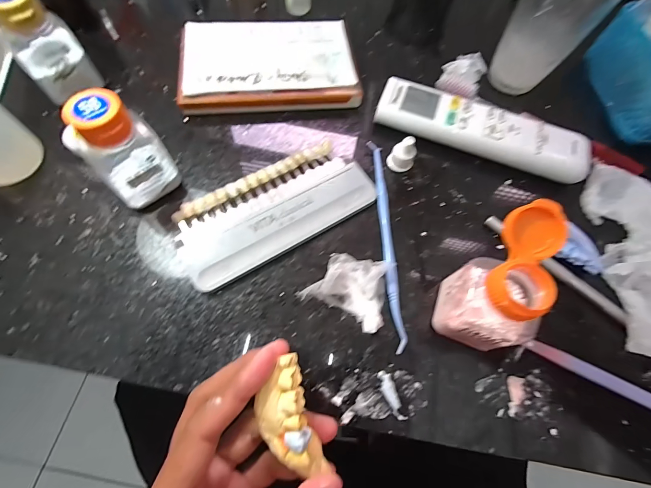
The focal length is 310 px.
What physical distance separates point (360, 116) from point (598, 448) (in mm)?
289

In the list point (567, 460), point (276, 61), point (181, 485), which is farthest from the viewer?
point (276, 61)

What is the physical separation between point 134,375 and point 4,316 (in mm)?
91

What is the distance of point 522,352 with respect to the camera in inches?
8.16

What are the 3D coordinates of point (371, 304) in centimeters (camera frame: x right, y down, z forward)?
(3.1, 4.1, 21.1)

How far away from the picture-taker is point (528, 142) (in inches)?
9.95

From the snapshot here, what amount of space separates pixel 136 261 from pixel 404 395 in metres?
0.197

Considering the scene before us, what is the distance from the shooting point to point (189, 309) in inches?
8.02

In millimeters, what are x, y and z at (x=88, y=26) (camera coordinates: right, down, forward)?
(-225, -207, 296)

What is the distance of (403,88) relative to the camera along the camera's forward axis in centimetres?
27.3

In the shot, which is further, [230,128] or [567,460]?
[230,128]

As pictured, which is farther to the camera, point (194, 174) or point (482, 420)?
point (194, 174)

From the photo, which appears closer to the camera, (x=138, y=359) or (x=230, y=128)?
(x=138, y=359)

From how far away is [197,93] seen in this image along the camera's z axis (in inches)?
9.97

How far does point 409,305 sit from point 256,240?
0.382ft

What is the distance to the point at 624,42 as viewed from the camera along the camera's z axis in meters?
0.311

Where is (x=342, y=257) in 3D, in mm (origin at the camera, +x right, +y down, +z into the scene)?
(12, 10, 221)

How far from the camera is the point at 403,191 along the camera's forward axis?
0.252 metres

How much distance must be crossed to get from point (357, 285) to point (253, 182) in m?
0.110

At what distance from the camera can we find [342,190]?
0.242 metres

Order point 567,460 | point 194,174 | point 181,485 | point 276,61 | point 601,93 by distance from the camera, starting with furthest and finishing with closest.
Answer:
1. point 601,93
2. point 276,61
3. point 194,174
4. point 567,460
5. point 181,485

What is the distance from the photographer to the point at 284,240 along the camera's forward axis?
22.4cm

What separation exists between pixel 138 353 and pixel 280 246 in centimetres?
10.9
